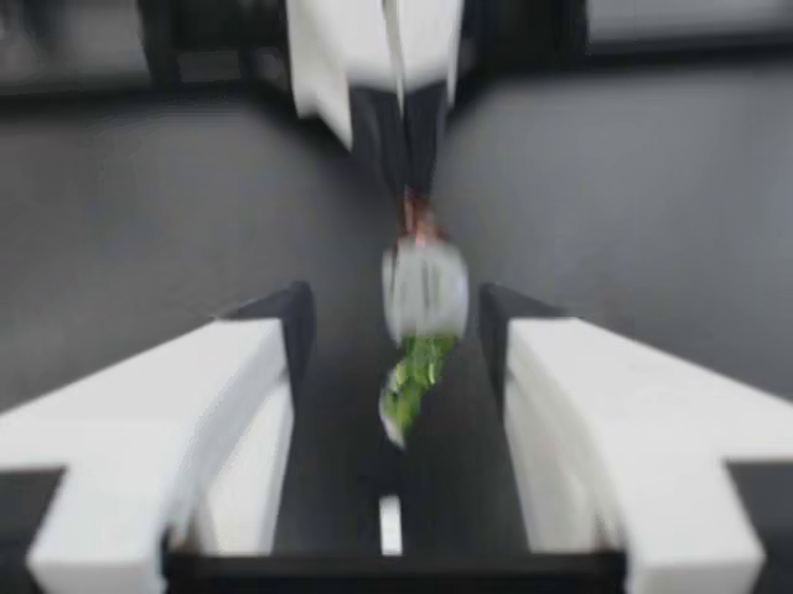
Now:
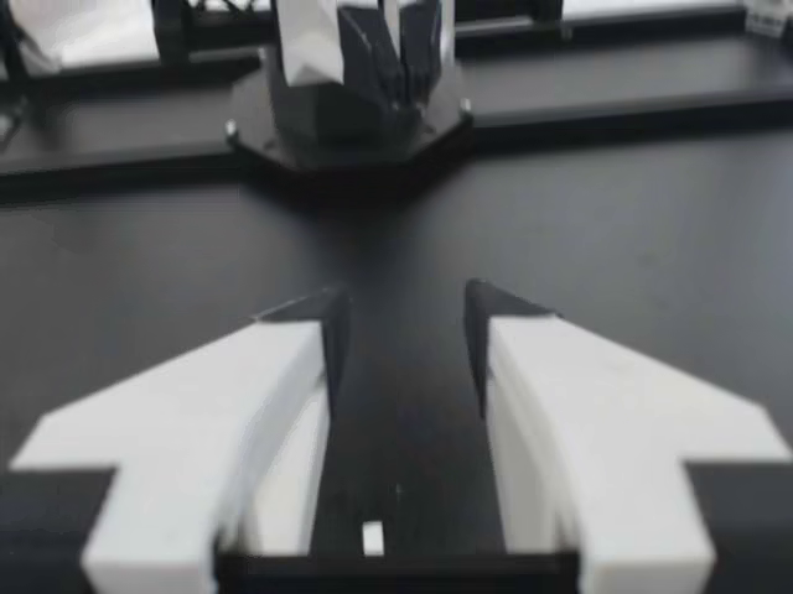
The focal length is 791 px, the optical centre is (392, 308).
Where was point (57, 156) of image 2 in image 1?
[53, 61]
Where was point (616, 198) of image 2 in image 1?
[650, 132]
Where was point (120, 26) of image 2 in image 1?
out of view
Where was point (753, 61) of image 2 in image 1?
out of view
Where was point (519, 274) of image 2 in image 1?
[544, 217]
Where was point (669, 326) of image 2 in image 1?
[698, 283]
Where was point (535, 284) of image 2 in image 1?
[561, 229]
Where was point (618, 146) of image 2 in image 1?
[655, 69]
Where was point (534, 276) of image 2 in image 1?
[560, 221]
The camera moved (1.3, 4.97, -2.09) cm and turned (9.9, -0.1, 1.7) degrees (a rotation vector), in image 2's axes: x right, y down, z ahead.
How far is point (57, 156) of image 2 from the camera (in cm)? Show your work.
Same point in image 1: (53, 61)
Lens distortion: small
With the camera's turn undone = (53, 61) rotated by (-9.9, 0.1, -1.7) degrees = (62, 214)
Parallax in y = 214 - 156 = 58 px
Pixels from centre = 214 - 308 = -94 px
Depth = (focal length × move down - pixels from centre × move ahead) / parallax = (791 × 4.97 - (-94) × (-2.09)) / 58 = (3931.27 - 196.46) / 58 = 3734.81 / 58 = 64.4 cm
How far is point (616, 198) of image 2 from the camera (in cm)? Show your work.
Same point in image 1: (650, 132)
Lens distortion: small
With the camera's turn undone = (650, 132) rotated by (-9.9, 0.1, -1.7) degrees = (642, 264)
Parallax in y = 264 - 198 = 66 px
Pixels from centre = 264 - 308 = -44 px
Depth = (focal length × move down - pixels from centre × move ahead) / parallax = (791 × 4.97 - (-44) × (-2.09)) / 66 = (3931.27 - 91.96) / 66 = 3839.31 / 66 = 58.2 cm
